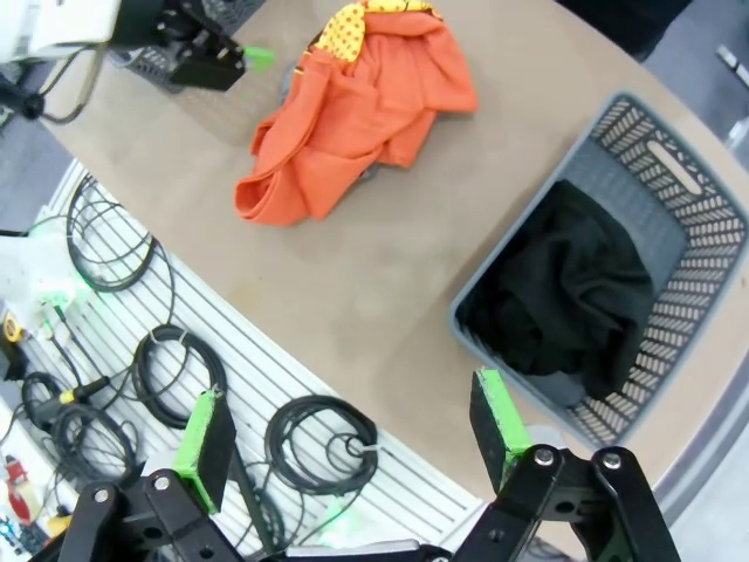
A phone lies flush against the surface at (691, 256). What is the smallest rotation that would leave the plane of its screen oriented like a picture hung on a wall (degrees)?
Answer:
3°
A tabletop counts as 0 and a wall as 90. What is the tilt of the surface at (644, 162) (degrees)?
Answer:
87°
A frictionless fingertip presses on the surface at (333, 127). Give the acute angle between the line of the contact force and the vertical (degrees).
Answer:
16°
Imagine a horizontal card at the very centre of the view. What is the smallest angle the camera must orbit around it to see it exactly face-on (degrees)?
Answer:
6°
